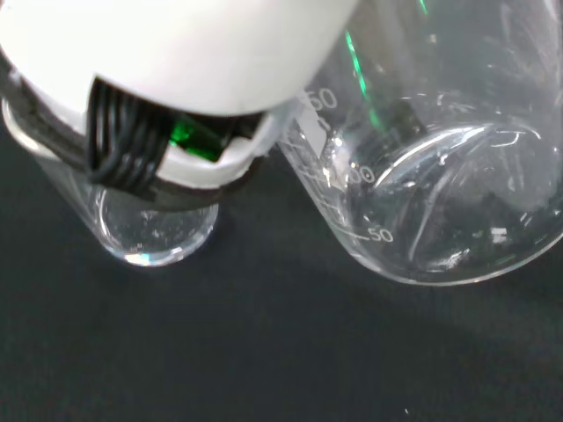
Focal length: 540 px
Estimate how far from the lens point column 449, row 289 is. Answer: The camera is 264 millimeters from point column 449, row 289.
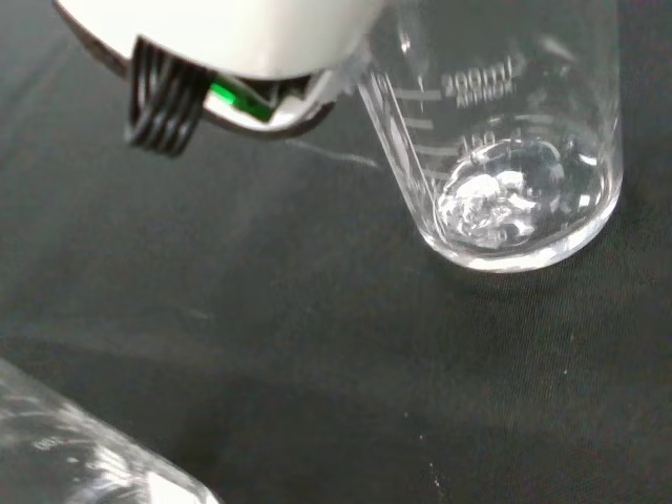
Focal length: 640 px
Estimate how far from the lens point column 173, row 443 is. Answer: The camera is 207 millimeters from point column 173, row 443.
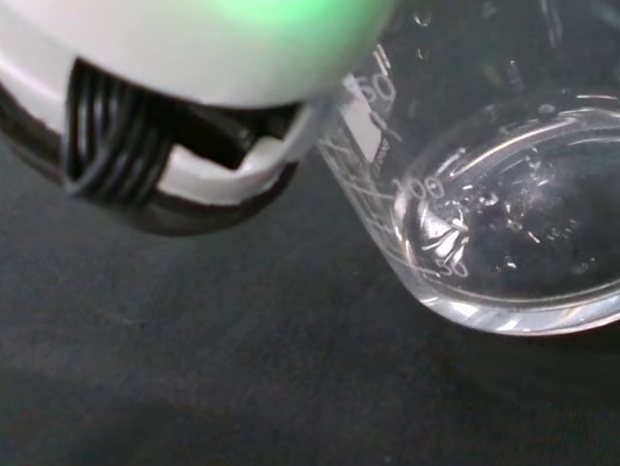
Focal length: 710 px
Estimate how far from the lens point column 256, row 258 is. Answer: The camera is 187 millimeters from point column 256, row 258.
